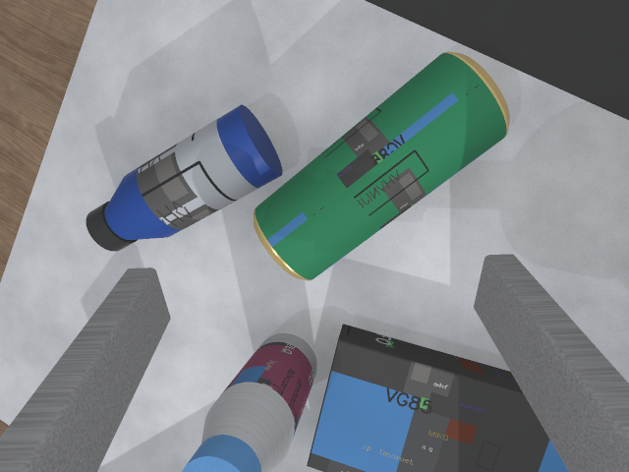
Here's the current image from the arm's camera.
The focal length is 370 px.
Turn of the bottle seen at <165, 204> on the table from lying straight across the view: 27°
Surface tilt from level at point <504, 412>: 0°
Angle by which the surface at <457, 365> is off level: 90°
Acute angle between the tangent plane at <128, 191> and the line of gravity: 70°
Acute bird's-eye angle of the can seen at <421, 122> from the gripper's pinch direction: 36°
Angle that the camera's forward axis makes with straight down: 12°
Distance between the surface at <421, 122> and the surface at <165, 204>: 14 centimeters
